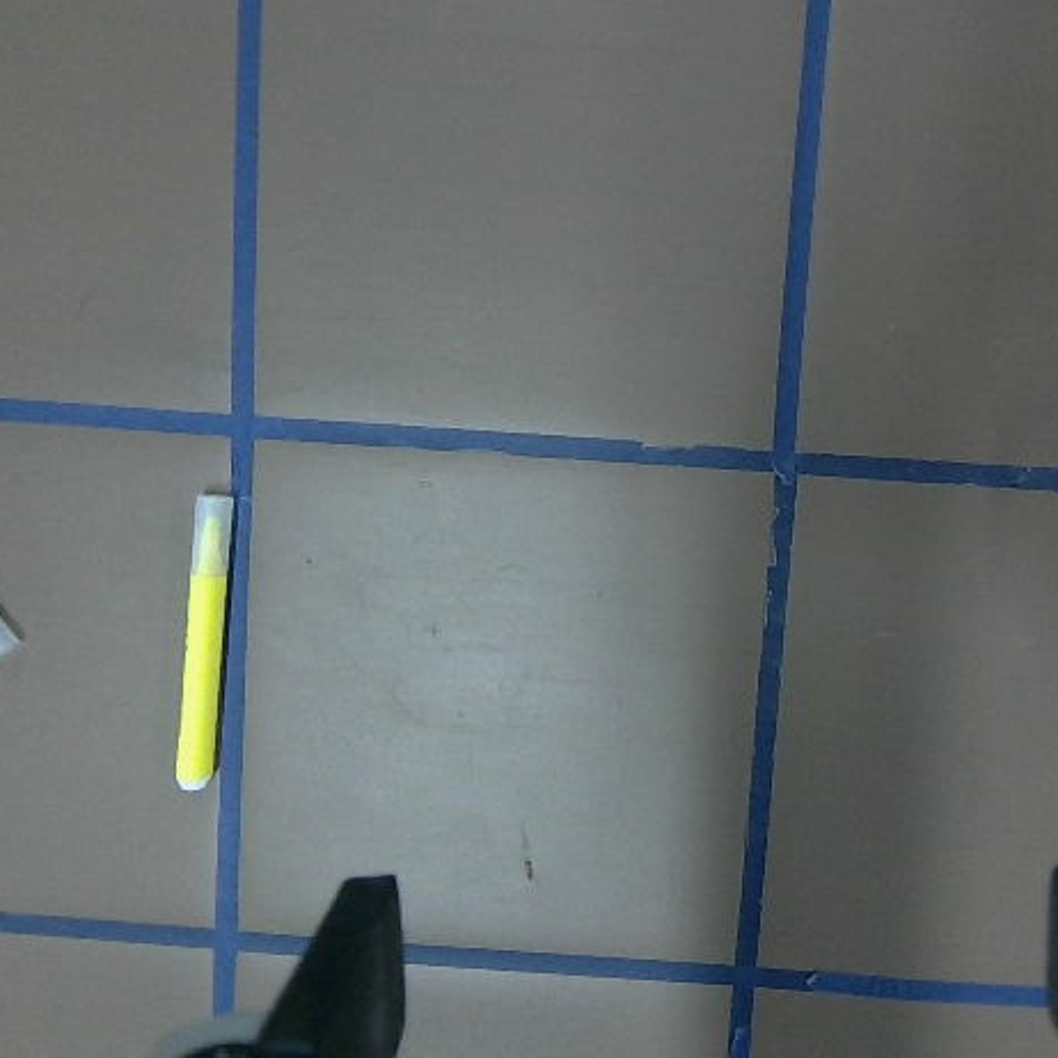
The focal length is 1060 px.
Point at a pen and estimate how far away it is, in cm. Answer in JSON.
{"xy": [214, 509], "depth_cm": 46.7}
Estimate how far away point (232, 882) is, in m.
0.49
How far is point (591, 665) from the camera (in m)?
0.48
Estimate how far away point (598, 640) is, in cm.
47.8
